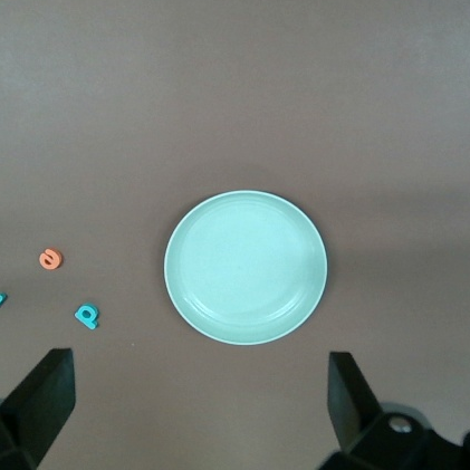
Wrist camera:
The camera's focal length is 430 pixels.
Looking down the gripper's axis, the fingertips are behind the mint-green plate located at (245,260) by 37.9 centimetres.
Seen from the wrist camera, the mint-green plate located at (245,260) is offset from the fingertips by 2.8 centimetres right.
